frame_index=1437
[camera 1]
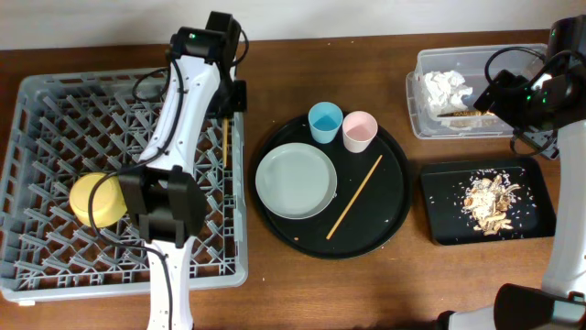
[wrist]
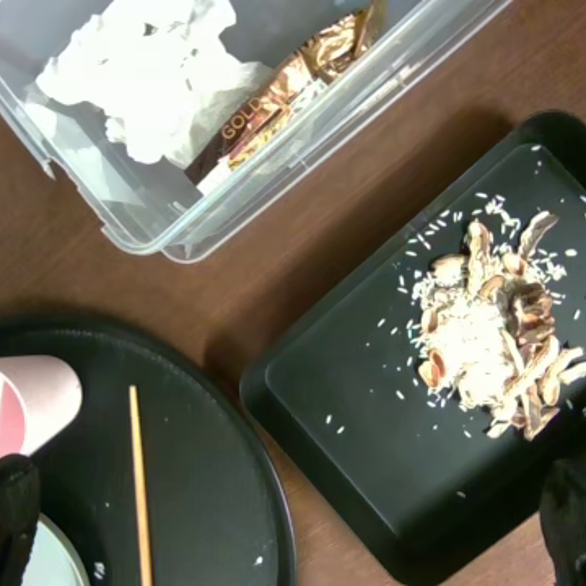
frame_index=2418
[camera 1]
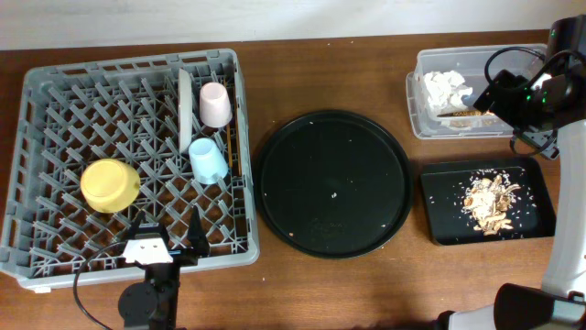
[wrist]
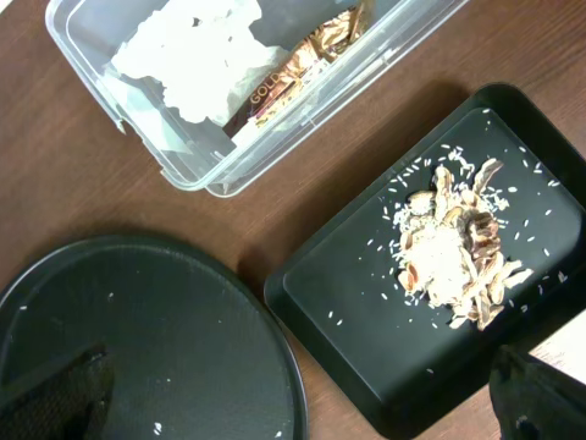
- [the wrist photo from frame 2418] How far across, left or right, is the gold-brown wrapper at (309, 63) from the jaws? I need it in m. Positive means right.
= 0.007
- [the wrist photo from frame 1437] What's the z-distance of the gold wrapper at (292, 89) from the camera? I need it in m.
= 0.337
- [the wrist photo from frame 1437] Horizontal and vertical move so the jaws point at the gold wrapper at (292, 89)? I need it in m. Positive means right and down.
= 0.001, -0.048
